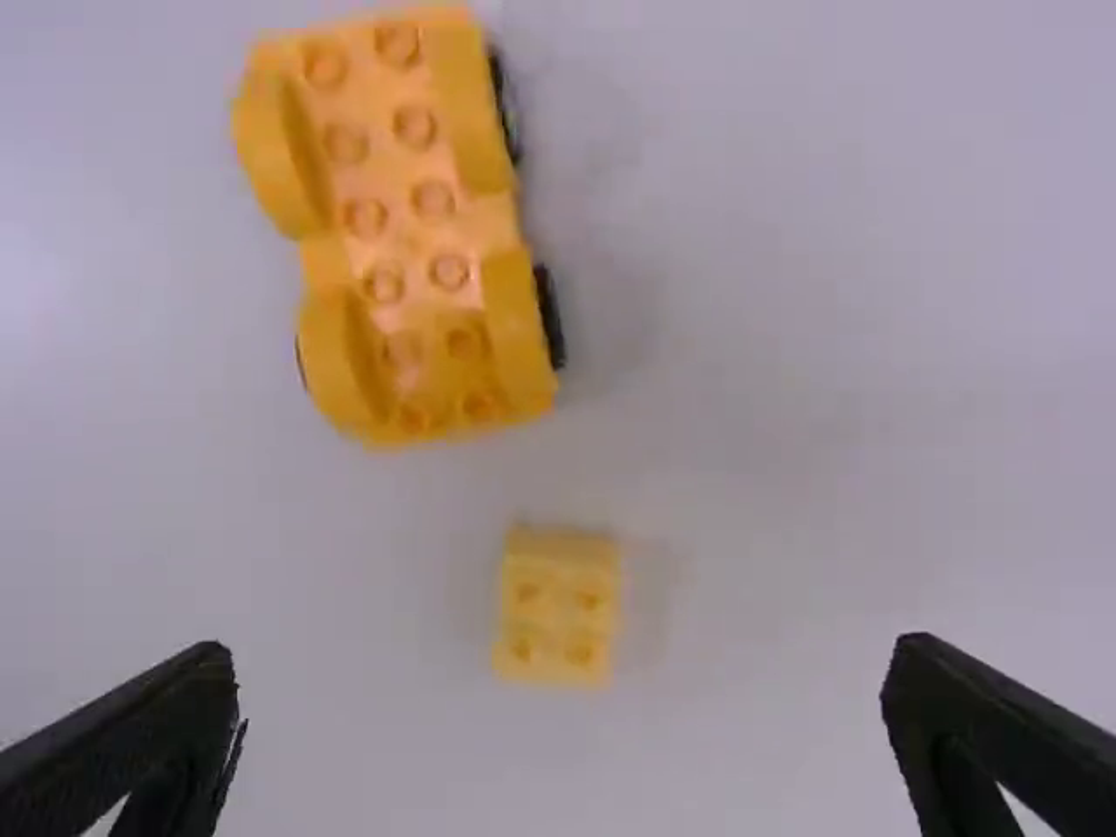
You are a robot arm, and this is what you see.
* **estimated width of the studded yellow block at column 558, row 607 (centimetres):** 3.2
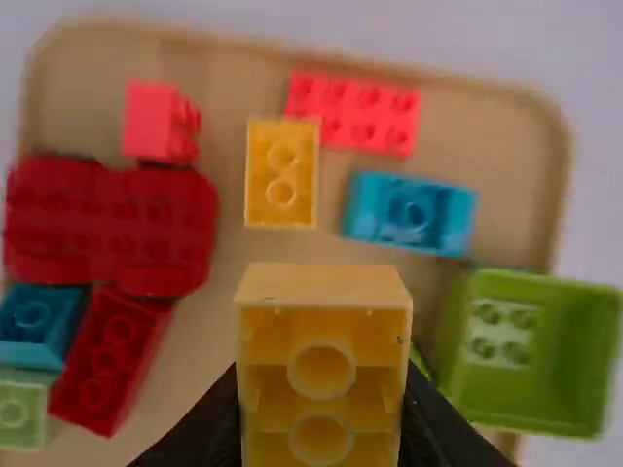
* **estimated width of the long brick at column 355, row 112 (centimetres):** 3.5
